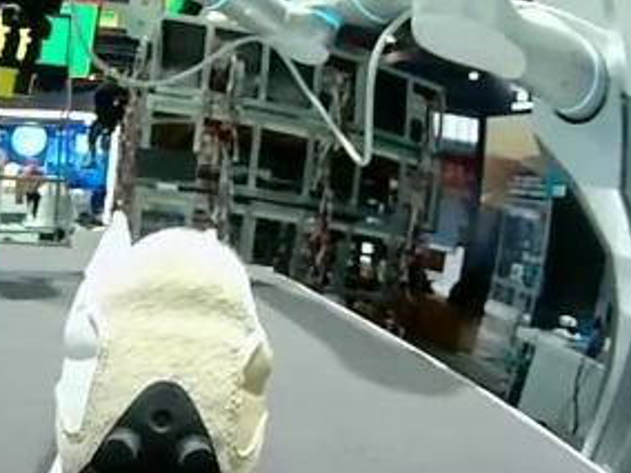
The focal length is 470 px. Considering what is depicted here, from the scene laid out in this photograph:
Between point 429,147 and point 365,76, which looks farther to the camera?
point 429,147

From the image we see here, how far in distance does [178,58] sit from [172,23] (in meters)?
0.211

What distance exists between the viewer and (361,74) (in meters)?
2.650

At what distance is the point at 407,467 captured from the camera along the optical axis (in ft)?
0.857

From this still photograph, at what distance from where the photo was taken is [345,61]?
8.673ft

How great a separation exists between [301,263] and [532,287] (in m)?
1.341

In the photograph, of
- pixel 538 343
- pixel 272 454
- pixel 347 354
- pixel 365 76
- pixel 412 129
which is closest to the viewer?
pixel 272 454

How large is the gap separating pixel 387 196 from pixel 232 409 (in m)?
2.917

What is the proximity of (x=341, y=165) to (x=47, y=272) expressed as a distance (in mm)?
2265

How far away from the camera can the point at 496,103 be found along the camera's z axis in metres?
3.866

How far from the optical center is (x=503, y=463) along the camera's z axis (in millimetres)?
295

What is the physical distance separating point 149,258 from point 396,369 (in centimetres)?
39.5

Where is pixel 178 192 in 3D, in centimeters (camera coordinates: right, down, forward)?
(-70.8, -24.5, 241.8)

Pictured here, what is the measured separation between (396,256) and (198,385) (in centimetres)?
302.0

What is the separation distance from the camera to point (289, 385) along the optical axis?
36.6cm

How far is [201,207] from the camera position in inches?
97.61

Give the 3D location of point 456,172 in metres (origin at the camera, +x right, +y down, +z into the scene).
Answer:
(1.155, -0.545, 3.678)

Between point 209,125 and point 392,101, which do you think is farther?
point 392,101

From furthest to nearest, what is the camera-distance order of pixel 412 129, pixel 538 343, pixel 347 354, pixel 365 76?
pixel 412 129 → pixel 365 76 → pixel 538 343 → pixel 347 354

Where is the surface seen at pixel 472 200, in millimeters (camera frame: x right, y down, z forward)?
(1283, -328, 3683)

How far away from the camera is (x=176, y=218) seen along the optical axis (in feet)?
8.078

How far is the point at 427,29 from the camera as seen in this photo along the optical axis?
50.5 centimetres

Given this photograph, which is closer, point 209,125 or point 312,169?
point 209,125
